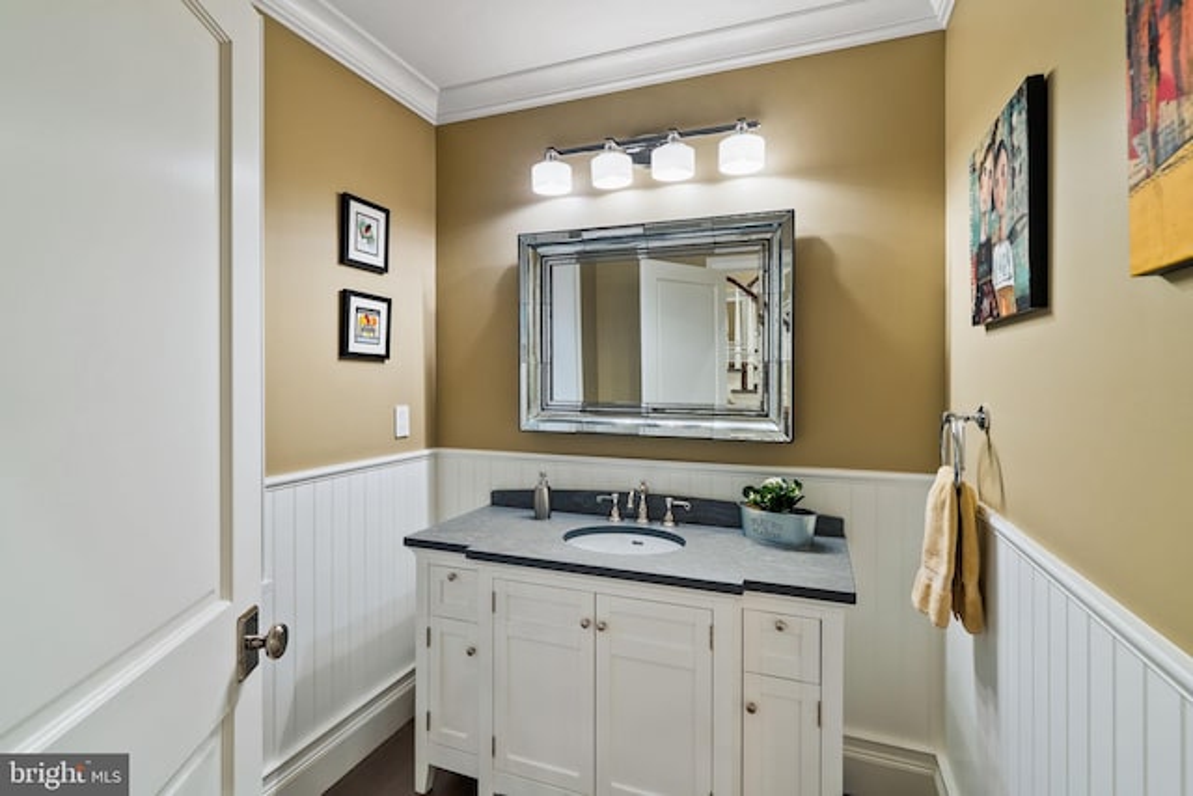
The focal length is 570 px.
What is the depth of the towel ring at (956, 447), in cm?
157.2
